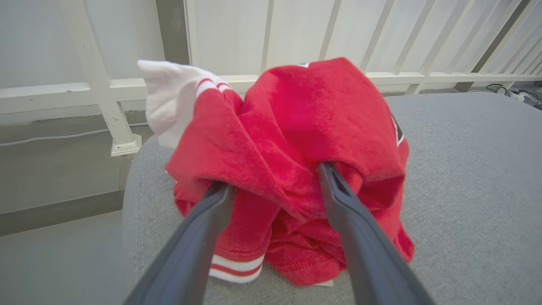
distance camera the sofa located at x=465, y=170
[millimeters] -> 208
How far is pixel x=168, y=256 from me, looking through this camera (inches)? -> 2.5
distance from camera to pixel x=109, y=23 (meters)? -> 0.583
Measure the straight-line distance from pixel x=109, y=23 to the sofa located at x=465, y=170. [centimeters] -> 86.4
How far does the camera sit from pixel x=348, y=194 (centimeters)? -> 8.6
